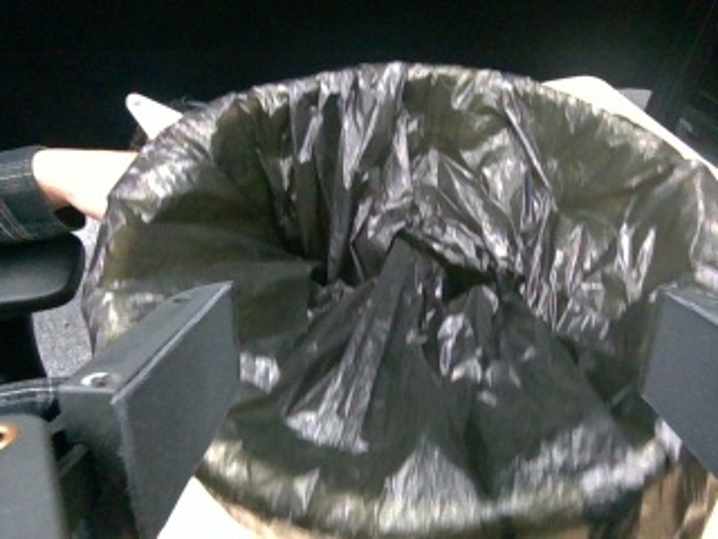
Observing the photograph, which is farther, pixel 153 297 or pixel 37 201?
pixel 37 201

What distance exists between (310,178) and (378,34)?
3.582ft

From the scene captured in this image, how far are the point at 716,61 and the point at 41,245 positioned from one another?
168.8cm

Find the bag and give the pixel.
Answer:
(422, 293)

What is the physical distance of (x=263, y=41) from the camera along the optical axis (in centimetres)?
114.2

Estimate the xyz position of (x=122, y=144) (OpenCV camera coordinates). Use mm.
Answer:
(-578, -306, 1235)

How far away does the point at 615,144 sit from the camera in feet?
0.677

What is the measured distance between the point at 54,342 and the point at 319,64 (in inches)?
36.96

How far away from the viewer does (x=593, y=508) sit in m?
0.108

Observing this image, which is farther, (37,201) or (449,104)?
(37,201)

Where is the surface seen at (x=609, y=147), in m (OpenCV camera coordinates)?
(0.111, -0.054, 0.209)

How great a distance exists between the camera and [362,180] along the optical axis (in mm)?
245

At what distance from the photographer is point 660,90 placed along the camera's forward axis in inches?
56.91

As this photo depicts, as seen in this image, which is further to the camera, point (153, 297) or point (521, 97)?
point (521, 97)

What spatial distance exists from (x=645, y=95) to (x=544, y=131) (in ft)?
5.350

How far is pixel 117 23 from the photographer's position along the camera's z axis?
3.428 ft

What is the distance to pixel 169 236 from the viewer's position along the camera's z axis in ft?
0.613

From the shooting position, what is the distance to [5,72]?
106.5 centimetres
